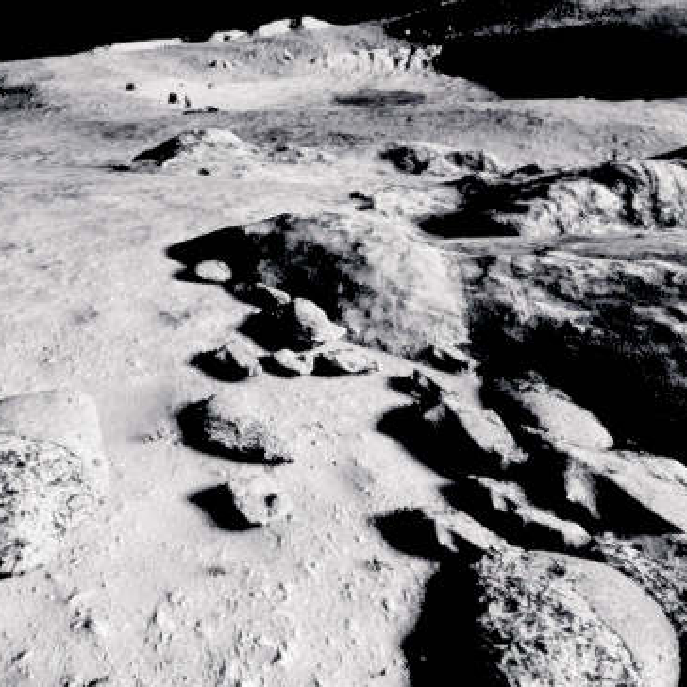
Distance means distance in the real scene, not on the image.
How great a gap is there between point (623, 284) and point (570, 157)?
35.5 metres

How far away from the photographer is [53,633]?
311cm

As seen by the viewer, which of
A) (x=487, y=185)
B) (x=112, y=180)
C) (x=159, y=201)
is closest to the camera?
(x=159, y=201)

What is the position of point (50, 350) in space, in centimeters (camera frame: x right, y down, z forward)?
(-321, 6, 617)

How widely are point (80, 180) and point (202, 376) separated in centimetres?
1862

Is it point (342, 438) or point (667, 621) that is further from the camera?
point (342, 438)

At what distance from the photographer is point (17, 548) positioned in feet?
11.0

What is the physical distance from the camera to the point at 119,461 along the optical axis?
184 inches

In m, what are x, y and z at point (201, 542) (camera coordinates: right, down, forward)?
(-1.02, 1.41, 4.09)

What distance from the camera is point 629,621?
4186 mm

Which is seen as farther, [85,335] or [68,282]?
[68,282]

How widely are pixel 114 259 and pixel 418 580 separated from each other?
7.74 m

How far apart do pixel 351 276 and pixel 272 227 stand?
7.65ft

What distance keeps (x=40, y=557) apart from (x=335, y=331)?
4985 millimetres

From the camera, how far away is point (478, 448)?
5.93 metres

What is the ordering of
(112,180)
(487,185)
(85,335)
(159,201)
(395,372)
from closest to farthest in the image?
(85,335), (395,372), (159,201), (112,180), (487,185)

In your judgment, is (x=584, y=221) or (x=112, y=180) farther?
(x=112, y=180)

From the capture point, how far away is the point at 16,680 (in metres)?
2.80

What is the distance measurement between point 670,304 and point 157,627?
8586mm

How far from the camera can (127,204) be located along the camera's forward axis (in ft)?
50.5

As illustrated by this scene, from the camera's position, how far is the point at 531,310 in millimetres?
9376

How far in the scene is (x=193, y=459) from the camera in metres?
4.98

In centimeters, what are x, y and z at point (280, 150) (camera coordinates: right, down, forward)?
(-405, -1165, 3698)
